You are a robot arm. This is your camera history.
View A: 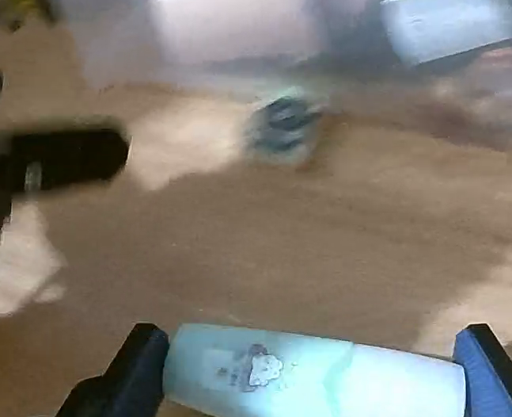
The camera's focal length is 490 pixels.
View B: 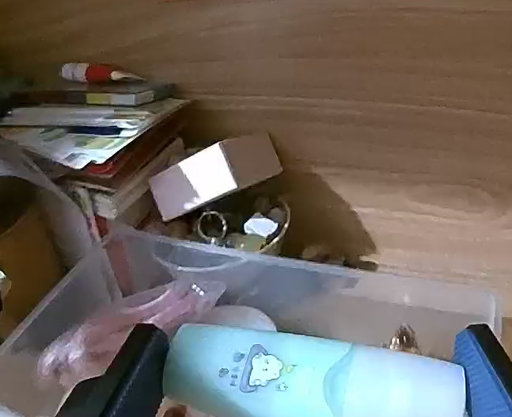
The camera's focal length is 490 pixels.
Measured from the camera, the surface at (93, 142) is 32.0 cm away.
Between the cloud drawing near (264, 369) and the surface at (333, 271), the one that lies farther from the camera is the surface at (333, 271).
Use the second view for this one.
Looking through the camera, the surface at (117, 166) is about 32.8 cm away.
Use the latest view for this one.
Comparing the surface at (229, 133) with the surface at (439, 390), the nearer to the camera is the surface at (439, 390).
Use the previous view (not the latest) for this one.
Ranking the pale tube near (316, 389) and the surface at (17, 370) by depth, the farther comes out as the surface at (17, 370).
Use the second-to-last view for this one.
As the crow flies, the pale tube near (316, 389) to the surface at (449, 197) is 9.5 cm.
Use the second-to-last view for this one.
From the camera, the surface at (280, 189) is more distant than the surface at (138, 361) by 8.3 cm.
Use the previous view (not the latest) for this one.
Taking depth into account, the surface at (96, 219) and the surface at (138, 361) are 10.0 cm apart.
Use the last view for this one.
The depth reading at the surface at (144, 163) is 35.7 cm.
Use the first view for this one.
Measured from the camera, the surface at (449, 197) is 16.6 cm away.
